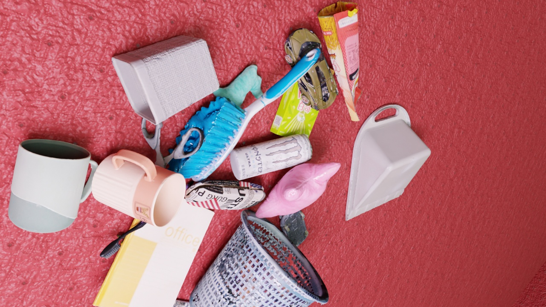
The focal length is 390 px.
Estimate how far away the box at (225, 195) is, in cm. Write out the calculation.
Edge pixels: (185, 195), (265, 195)
Actual span ~ 14.6 cm
Apparent span = 265 - 185 = 80 px
Distance = focal length * actual span / apparent span = 390 * 14.6 / 80 = 71.2 cm
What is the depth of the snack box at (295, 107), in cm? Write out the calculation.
Edge pixels: (297, 83), (279, 135)
Actual span ~ 10.7 cm
Apparent span = sqrt((297 - 279)**2 + (135 - 83)**2) = 55 px
Distance = focal length * actual span / apparent span = 390 * 10.7 / 55 = 75.9 cm
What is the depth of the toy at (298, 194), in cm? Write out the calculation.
Edge pixels: (255, 215), (339, 163)
Actual span ~ 19.2 cm
Apparent span = sqrt((339 - 255)**2 + (215 - 163)**2) = 99 px
Distance = focal length * actual span / apparent span = 390 * 19.2 / 99 = 75.6 cm
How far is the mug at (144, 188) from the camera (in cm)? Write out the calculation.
Edge pixels: (98, 166), (181, 204)
Actual span ~ 13.1 cm
Apparent span = sqrt((181 - 98)**2 + (204 - 166)**2) = 91 px
Distance = focal length * actual span / apparent span = 390 * 13.1 / 91 = 56.1 cm
